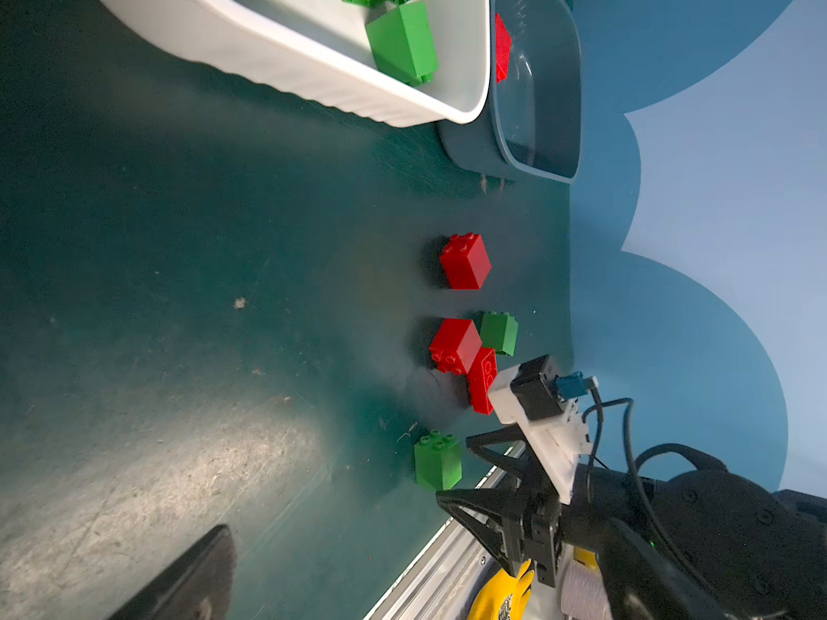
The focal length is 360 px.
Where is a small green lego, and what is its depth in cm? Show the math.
Position in the image: (436, 451)
Opposite edges: (415, 460), (461, 459)
Apparent size = √((461 − 415)² + (460 − 459)²) = 46 px
Real size ≈ 4.3 cm
Distance from the camera = focal length × real size / apparent size = 360 × 4.3 / 46 = 33.7 cm
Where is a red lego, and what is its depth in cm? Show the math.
Position in the image: (464, 254)
Opposite edges: (444, 269), (487, 254)
Apparent size = √((487 − 444)² + (269 − 254)²) = 46 px
Real size ≈ 4.3 cm
Distance from the camera = focal length × real size / apparent size = 360 × 4.3 / 46 = 33.7 cm
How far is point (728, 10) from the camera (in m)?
0.512
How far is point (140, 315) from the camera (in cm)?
16.4
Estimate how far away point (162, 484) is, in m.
0.177
